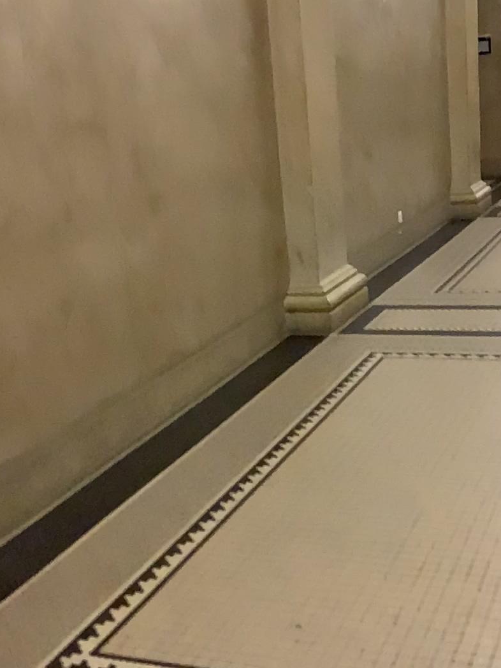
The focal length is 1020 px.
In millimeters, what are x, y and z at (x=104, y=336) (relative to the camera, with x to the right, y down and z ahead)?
(-559, 9, 3909)

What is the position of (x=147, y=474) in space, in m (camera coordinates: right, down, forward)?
(-0.39, 0.53, 3.83)

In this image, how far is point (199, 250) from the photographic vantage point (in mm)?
4645

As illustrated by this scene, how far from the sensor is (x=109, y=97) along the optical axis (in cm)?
388

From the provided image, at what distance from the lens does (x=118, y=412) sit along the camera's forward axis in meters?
4.02

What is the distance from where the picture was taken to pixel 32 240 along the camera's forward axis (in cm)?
347

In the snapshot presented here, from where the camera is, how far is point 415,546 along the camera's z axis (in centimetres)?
300

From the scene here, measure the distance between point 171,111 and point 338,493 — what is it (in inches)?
73.6

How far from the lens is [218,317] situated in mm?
4850

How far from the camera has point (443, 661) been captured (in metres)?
2.41

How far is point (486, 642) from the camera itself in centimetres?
247

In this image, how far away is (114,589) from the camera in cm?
293

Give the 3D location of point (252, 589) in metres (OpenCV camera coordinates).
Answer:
(0.01, 0.71, 2.84)
